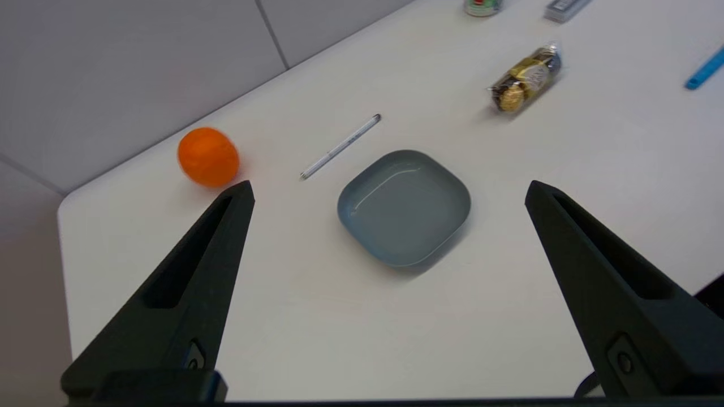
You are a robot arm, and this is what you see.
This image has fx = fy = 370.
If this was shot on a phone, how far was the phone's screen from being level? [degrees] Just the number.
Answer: 33
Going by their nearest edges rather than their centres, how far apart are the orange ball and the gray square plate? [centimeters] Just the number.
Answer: 15.1
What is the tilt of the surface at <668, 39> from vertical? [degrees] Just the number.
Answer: 90
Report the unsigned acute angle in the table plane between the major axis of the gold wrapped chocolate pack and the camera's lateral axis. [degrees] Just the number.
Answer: 39
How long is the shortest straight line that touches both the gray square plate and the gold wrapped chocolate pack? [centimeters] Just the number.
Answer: 11.2
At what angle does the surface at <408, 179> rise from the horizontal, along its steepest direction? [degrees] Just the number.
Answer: 4
